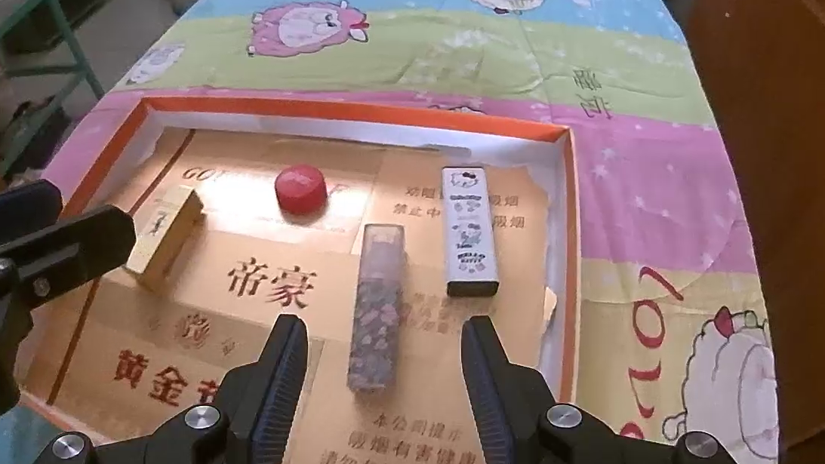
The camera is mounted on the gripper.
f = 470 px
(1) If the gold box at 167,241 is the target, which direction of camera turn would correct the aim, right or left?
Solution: Left
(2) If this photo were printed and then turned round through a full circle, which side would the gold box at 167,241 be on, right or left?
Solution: Left
